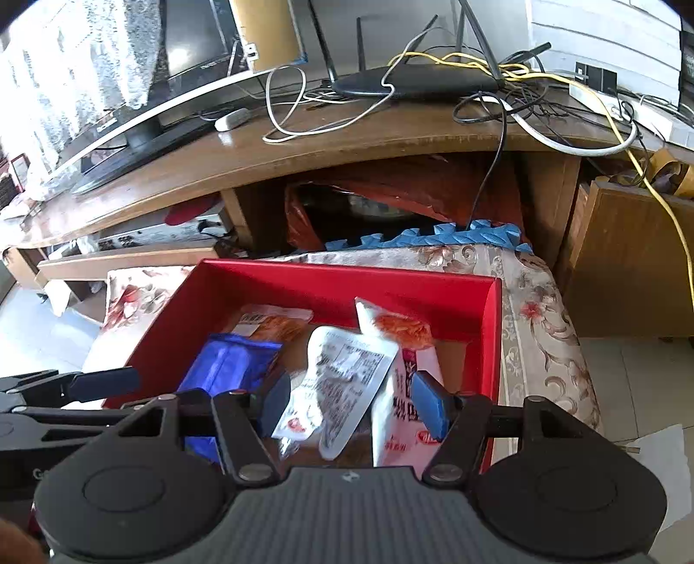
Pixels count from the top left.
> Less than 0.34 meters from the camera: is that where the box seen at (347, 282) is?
yes
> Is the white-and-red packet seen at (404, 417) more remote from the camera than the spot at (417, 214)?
no
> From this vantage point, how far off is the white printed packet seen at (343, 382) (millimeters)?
199 millimeters
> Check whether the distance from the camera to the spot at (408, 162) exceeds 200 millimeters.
yes
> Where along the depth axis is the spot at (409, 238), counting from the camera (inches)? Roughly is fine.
15 inches
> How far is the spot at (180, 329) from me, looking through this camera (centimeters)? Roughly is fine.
28 centimeters
